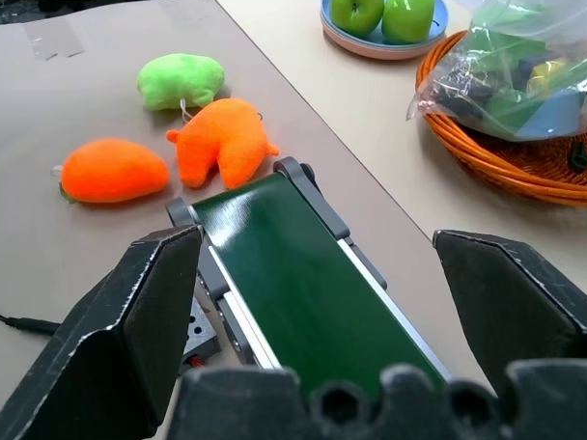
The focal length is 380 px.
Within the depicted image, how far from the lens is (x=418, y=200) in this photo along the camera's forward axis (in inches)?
15.64

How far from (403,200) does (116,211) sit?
11.06 inches

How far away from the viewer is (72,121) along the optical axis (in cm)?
42.6

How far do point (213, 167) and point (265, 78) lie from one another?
18.3cm

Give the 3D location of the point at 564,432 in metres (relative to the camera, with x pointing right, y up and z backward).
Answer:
(0.031, -0.025, -0.044)

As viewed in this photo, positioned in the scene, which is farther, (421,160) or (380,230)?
(421,160)

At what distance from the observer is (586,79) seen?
336mm

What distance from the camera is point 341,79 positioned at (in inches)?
20.31

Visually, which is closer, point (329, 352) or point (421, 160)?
point (329, 352)

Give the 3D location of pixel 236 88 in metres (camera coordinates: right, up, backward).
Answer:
(-0.073, 0.168, -0.484)

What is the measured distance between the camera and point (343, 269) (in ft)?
0.888

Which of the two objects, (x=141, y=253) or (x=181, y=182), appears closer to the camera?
(x=141, y=253)

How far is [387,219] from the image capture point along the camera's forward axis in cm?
38.0

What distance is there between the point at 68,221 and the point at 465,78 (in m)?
0.399

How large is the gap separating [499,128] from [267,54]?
326 millimetres

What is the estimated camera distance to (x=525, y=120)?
1.187ft

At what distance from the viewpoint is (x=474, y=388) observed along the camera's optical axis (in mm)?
47

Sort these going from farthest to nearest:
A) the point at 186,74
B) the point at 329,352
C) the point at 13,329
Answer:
the point at 186,74
the point at 13,329
the point at 329,352

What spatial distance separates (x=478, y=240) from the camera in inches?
3.28

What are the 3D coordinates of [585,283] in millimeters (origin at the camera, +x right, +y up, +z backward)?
(265, -58, -345)

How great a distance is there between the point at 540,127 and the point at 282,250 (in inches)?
10.96

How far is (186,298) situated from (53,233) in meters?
0.311

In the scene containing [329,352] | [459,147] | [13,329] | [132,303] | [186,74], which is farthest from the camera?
[186,74]
